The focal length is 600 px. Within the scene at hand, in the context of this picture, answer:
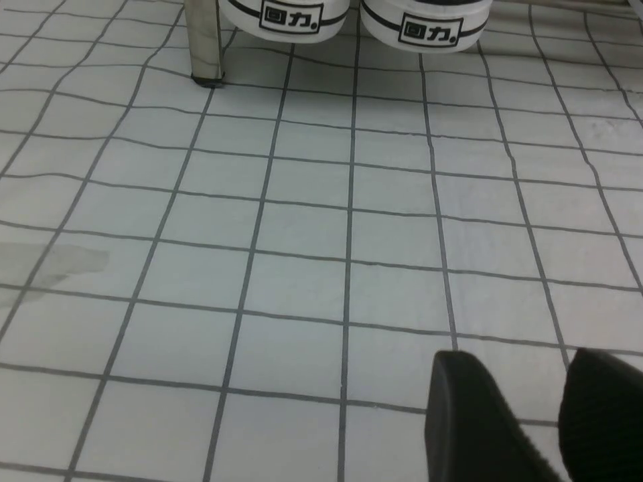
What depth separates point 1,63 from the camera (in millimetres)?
407

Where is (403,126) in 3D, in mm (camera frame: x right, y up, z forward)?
(52, 73, 391)

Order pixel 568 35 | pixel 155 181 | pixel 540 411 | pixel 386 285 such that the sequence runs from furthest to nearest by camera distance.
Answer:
pixel 568 35
pixel 155 181
pixel 386 285
pixel 540 411

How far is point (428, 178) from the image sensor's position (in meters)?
0.354

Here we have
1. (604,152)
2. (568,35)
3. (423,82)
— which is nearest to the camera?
(604,152)

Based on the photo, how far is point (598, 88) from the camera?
445mm

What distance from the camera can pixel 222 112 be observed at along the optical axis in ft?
1.264

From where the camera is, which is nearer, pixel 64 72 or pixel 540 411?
pixel 540 411

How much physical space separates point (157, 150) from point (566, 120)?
26.6 cm

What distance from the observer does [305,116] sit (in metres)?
0.389

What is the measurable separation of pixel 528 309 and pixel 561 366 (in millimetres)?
32

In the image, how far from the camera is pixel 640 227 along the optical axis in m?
0.337

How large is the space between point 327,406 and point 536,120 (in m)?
0.260

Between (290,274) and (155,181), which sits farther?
(155,181)

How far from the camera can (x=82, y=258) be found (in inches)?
11.24

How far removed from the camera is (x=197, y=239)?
302 millimetres

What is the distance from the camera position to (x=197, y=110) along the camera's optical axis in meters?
0.384

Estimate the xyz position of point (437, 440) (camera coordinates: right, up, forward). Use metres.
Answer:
(0.020, -0.035, 0.108)

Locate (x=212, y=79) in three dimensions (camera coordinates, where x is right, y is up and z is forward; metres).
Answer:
(-0.073, 0.108, 0.402)

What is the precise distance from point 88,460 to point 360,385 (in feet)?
0.354

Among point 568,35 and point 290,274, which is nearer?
point 290,274

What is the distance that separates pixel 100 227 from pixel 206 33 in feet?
0.489

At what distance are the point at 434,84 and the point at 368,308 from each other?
0.215 meters
